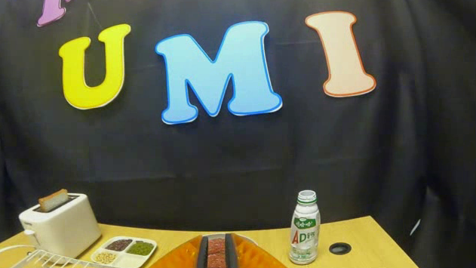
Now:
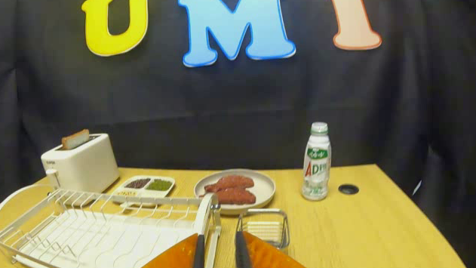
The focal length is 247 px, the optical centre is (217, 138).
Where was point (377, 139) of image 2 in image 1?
[371, 189]
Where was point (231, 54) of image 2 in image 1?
[212, 111]
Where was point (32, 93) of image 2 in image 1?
[14, 140]
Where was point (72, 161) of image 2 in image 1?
[49, 225]
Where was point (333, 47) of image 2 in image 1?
[322, 96]
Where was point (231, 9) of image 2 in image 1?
[211, 58]
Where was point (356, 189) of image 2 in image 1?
[347, 247]
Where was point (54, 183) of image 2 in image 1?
[34, 242]
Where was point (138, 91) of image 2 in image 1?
[116, 148]
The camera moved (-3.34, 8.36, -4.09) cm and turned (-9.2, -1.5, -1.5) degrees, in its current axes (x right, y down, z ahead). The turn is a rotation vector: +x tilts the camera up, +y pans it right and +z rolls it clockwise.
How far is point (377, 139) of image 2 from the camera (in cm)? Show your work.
Same point in image 1: (371, 189)
Lens distortion: too large to triangulate
Depth ≈ 65.0 cm
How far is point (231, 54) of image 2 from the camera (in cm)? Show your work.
Same point in image 1: (212, 111)
Lens distortion: too large to triangulate
Depth ≈ 67.6 cm
